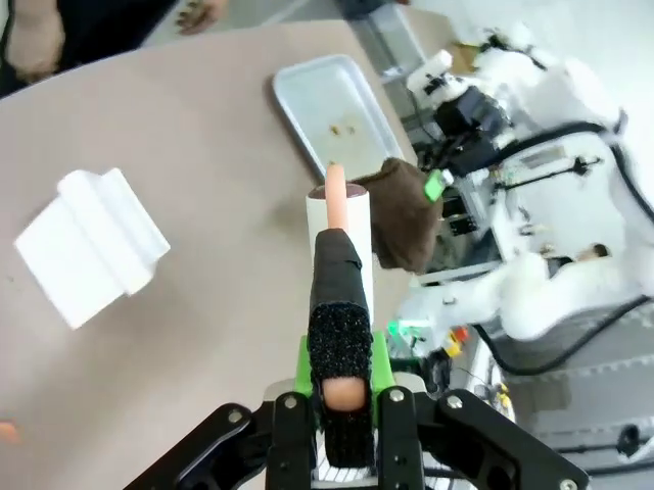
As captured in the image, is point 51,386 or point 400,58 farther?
point 400,58

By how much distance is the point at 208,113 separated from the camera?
0.46 m

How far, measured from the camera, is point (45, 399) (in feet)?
0.81

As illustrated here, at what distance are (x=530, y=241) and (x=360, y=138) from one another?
8.117 ft

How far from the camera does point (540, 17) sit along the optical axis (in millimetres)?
2465

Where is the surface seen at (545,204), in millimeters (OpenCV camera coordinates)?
(2091, -592, 3227)

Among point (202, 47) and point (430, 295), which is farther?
point (430, 295)

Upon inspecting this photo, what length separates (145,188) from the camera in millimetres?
374

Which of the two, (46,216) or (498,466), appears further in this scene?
(46,216)

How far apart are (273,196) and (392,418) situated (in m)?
0.47

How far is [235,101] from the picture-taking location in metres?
0.50

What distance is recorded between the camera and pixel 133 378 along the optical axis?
0.33m

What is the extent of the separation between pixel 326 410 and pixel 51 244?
11.42 inches

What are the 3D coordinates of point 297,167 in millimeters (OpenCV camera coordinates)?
(-59, -157, 583)

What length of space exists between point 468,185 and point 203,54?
69.61 inches

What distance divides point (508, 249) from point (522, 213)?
0.78 metres

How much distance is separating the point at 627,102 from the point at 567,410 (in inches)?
113.66

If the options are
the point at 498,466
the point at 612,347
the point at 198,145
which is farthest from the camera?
the point at 612,347

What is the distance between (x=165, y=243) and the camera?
32.3 cm

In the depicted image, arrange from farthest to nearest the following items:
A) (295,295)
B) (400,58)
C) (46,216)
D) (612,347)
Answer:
(400,58) > (612,347) > (295,295) > (46,216)

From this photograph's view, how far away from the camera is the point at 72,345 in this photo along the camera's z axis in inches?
11.11

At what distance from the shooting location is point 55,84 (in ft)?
0.95

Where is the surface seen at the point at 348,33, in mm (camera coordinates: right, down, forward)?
(38, -601, 830)
